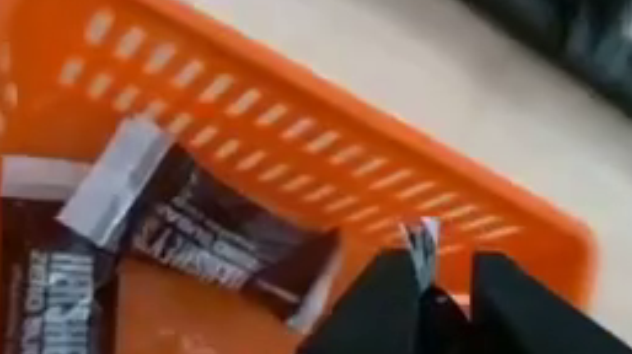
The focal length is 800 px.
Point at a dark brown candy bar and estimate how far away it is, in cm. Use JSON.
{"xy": [60, 274], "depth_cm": 18.5}
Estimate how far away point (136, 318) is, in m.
0.197
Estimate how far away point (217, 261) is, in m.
0.193
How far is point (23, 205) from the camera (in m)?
0.187
